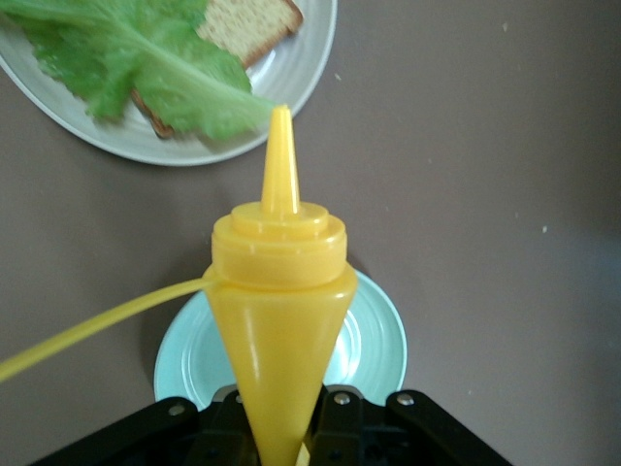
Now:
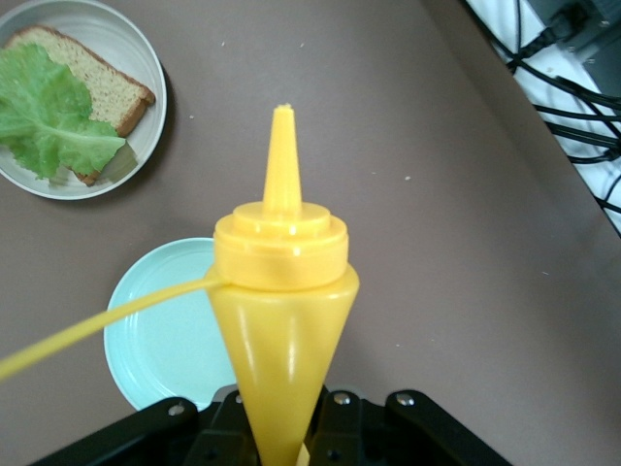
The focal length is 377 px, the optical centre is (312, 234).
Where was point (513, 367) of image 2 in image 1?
[549, 418]
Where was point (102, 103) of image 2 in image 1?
[224, 14]
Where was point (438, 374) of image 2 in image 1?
[490, 419]
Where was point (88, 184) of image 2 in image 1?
[161, 136]
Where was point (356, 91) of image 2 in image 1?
[534, 114]
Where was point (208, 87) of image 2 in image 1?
[370, 41]
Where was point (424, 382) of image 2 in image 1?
[476, 425]
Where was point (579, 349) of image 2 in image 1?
[600, 408]
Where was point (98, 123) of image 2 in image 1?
[220, 53]
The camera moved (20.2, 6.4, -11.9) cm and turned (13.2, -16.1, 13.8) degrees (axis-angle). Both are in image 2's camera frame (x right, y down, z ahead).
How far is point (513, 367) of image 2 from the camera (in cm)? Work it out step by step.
Same point in image 1: (549, 418)
Lens distortion: small
Corrected for the turn = (549, 418) rotated by (-13.2, 16.1, -13.8) degrees = (878, 512)
Shift in x = 878 - 513 = 365 px
Pixels from centre = 878 - 312 = 566 px
Depth = (focal length · move right - pixels from centre · move ahead) / shift = (377 · 20.2 - 566 · (-11.9)) / 365 = (7615.4 - (-6735.4)) / 365 = 14350.8 / 365 = 39.3 cm
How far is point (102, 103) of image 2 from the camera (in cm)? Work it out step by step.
Same point in image 1: (224, 14)
Lens distortion: small
Corrected for the turn = (224, 14) rotated by (-13.2, 16.1, -13.8) degrees = (300, 135)
Shift in x = 300 - 102 = 198 px
Pixels from centre = 300 - 312 = -12 px
Depth = (focal length · move right - pixels from centre · move ahead) / shift = (377 · 20.2 - (-12) · (-11.9)) / 198 = (7615.4 - 142.8) / 198 = 7472.6 / 198 = 37.7 cm
